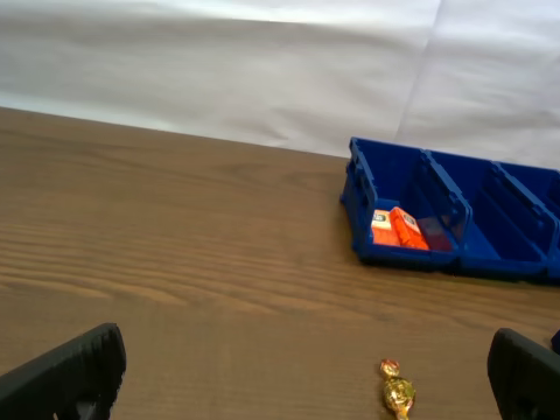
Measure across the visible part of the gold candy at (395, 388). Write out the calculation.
Real size ≈ 2.2 cm
Edges: (382, 390), (413, 387)
Size in the image = √((413 - 382)² + (390 - 387)²) = 31 px
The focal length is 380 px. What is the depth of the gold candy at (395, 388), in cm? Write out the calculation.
Depth = focal length · real size / size in the image = 380 · 2.2 / 31 = 27.0 cm
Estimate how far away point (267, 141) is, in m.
0.608
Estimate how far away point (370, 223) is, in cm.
38.2
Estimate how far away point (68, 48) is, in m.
0.528
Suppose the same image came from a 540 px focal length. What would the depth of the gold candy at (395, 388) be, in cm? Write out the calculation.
Depth = focal length · real size / size in the image = 540 · 2.2 / 31 = 38.3 cm
